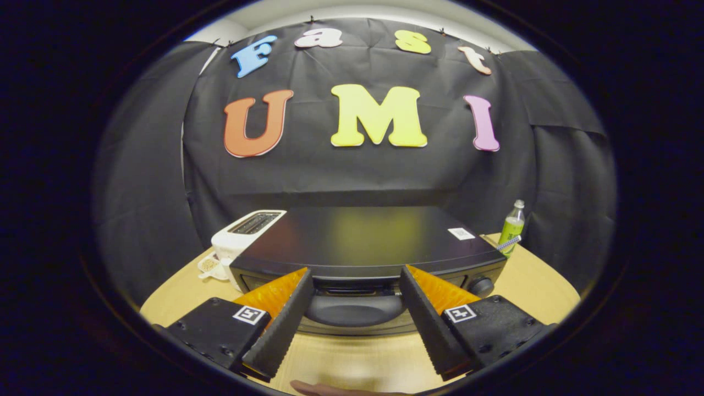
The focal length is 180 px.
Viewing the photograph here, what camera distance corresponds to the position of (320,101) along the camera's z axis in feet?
1.75

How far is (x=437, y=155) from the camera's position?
0.56 meters

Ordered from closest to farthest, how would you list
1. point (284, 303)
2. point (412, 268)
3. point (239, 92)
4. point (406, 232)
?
point (284, 303), point (412, 268), point (406, 232), point (239, 92)

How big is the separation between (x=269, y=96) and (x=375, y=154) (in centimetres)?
49.9

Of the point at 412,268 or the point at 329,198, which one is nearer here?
the point at 412,268

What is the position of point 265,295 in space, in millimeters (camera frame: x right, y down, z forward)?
(-59, 67, 93)

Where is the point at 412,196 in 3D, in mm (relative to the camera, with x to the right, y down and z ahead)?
(185, -32, 576)

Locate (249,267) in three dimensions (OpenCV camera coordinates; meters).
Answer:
(-0.113, 0.074, 0.154)

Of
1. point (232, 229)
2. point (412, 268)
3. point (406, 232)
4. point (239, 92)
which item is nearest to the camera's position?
point (412, 268)

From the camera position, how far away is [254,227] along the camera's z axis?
33.3 centimetres

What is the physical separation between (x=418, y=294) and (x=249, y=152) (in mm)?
676

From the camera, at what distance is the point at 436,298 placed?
0.285ft

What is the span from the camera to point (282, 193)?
563mm

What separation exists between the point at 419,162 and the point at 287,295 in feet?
1.90

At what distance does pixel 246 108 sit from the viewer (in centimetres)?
51.1

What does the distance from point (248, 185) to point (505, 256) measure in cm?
71.2

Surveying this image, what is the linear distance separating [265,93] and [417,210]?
0.72m

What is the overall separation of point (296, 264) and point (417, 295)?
12.2cm

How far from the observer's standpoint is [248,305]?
0.08 metres

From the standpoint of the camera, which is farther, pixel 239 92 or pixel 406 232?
pixel 239 92

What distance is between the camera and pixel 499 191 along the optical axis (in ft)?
1.98

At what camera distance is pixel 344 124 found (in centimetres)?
54.7

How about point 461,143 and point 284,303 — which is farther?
point 461,143
